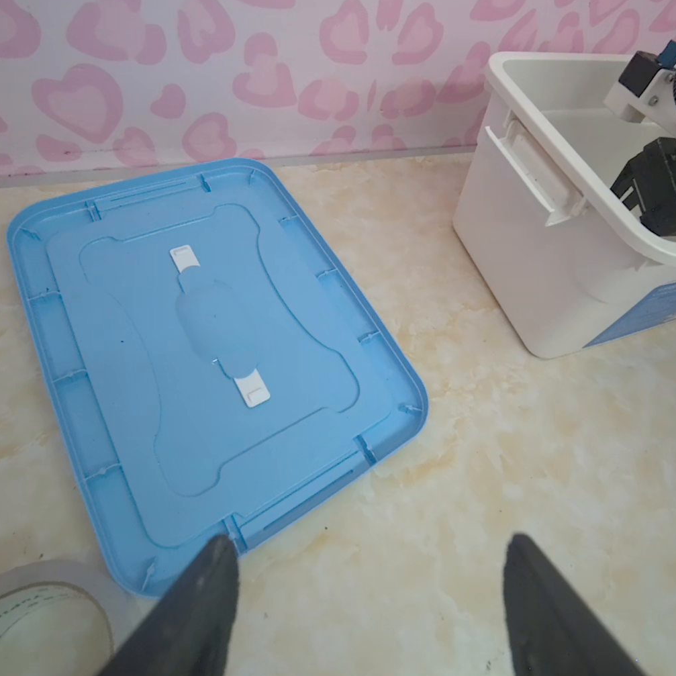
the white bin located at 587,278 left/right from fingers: right: 0.173 meters
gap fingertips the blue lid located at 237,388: 0.277 meters
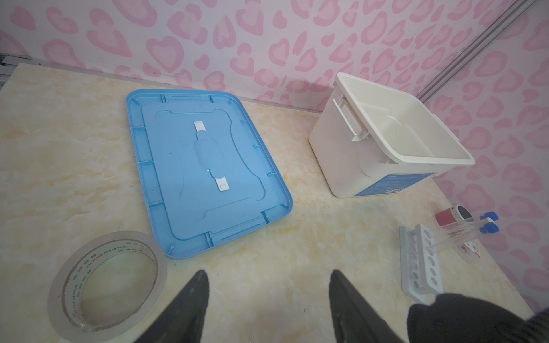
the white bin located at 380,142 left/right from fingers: right: 0.194 meters
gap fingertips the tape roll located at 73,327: 0.206 meters
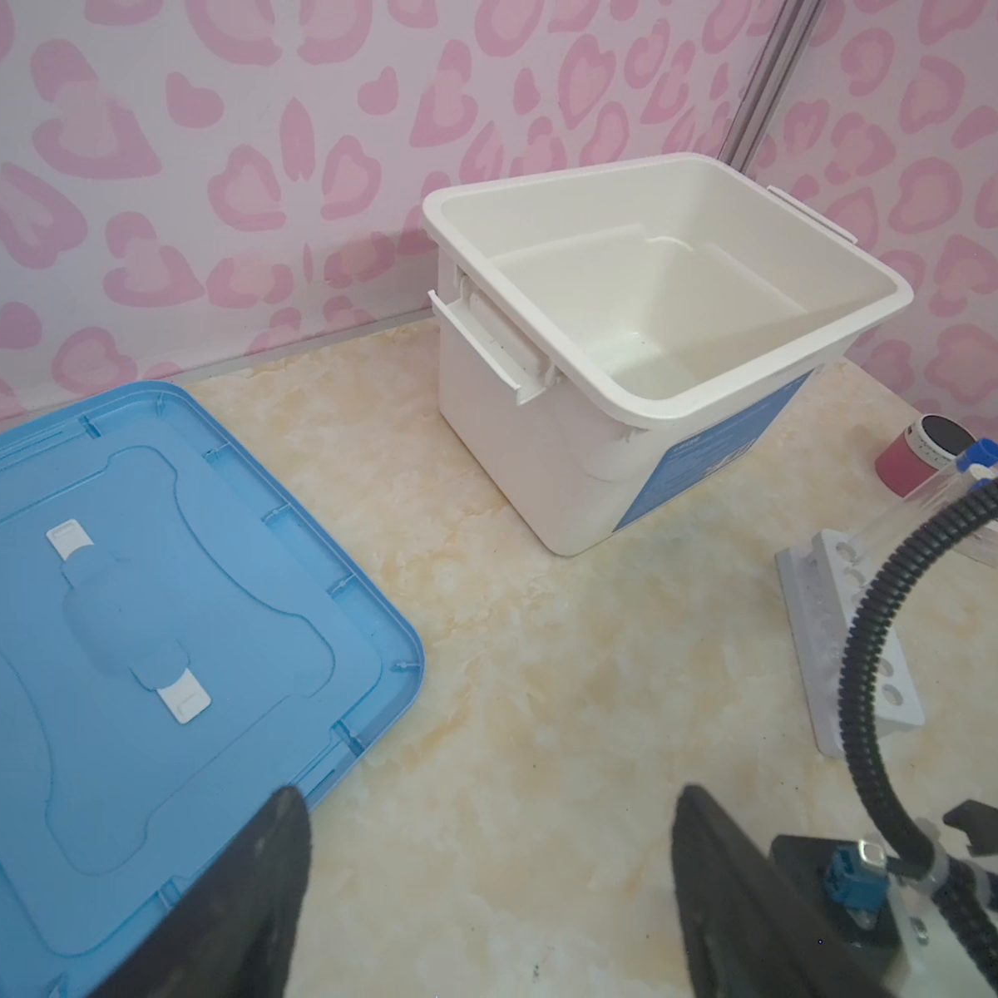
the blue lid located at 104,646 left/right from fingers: left: 0.225 meters
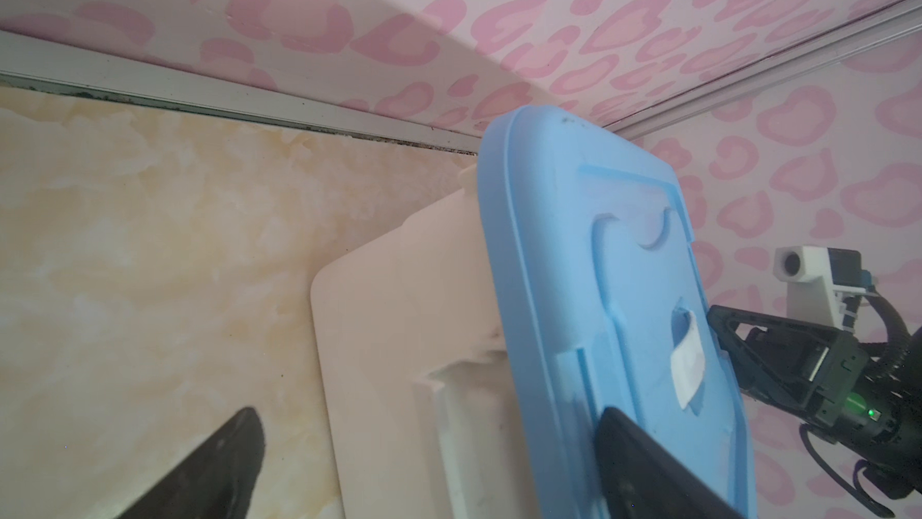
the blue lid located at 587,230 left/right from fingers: right: 0.057 meters
